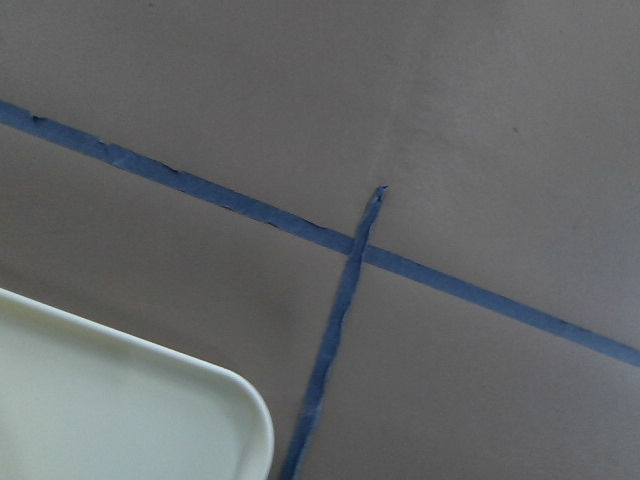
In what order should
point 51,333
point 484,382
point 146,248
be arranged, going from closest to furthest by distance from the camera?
1. point 51,333
2. point 146,248
3. point 484,382

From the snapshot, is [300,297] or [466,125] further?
[466,125]

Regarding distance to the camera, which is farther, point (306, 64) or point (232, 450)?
point (306, 64)

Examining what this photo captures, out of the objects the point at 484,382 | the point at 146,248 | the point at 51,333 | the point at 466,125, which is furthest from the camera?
the point at 466,125

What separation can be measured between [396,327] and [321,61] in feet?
0.498

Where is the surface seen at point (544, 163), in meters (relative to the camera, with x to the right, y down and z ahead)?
(0.142, -0.050, 0.296)

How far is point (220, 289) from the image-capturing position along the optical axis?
22.0 centimetres

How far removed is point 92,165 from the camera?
0.213 meters

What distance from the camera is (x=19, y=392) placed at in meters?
0.186

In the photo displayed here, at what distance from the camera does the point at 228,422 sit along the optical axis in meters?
0.206

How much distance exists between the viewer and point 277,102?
24.7 cm

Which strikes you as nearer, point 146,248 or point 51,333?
point 51,333

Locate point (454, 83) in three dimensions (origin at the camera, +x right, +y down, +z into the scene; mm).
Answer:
(82, -98, 285)

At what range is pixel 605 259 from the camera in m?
0.297

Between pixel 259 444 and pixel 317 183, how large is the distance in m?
0.129

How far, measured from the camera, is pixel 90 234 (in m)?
0.207

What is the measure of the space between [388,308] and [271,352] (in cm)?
6.6

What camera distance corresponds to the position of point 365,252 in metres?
0.246

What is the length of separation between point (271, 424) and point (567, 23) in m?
0.329

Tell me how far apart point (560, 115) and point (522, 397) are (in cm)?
18.3

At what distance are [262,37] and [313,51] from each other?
29mm

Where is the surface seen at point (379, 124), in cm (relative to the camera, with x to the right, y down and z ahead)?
(3.3, -6.7, 26.3)

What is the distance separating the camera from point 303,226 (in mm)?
238
